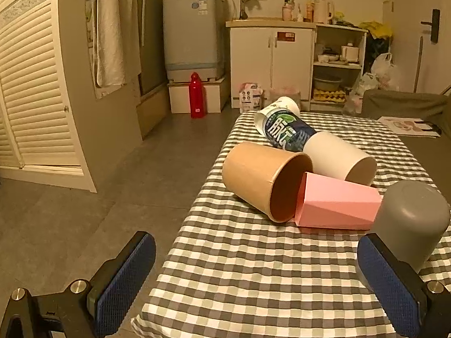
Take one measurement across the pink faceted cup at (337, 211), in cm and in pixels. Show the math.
Physical size: about 5.6 cm
Opposite edges: (334, 229), (343, 180)
Size in the image = sqrt((343 - 334)^2 + (229 - 180)^2) = 50 px
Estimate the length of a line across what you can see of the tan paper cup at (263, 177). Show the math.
Physical size: about 7.3 cm
Opposite edges: (252, 206), (275, 148)
Size in the image = sqrt((275 - 252)^2 + (206 - 148)^2) = 62 px
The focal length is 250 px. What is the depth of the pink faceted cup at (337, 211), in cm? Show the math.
Distance = focal length * physical size / size in the image = 250 * 5.6 / 50 = 28.0 cm
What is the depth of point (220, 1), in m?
1.815
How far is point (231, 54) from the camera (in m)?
1.985
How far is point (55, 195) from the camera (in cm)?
108.7
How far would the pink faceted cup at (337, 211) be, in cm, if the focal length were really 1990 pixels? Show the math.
Distance = focal length * physical size / size in the image = 1990 * 5.6 / 50 = 222.9 cm
